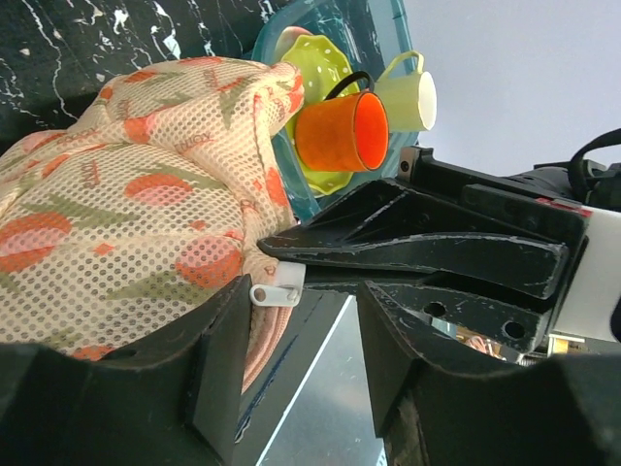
<question>left/right distance from the fingertips to the yellow-green dish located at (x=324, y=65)</question>
<answer>16 millimeters right</answer>
<question>If the hand keeps moving straight where it points, how far until the fingertips are level with the yellow-green dish?</question>
<answer>412 millimeters</answer>
<question>Give me the fingertip distance to the orange cup.</question>
<answer>295 millimeters</answer>
